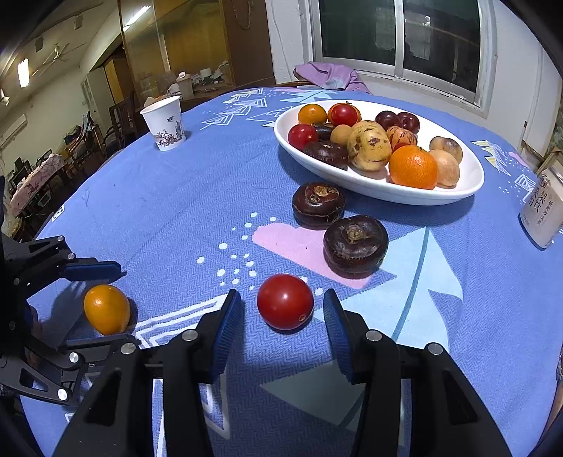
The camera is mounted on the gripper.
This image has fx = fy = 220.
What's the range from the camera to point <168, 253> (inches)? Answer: About 6.4 inches from the camera.
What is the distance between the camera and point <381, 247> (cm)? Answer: Around 12.4 centimeters.
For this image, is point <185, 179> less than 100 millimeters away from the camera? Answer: no
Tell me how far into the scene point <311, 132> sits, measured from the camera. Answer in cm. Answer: The camera is 19.7 centimeters from point <311, 132>.
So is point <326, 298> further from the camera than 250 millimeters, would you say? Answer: no
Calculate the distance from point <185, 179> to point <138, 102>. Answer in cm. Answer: My estimate is 198.6 centimeters.
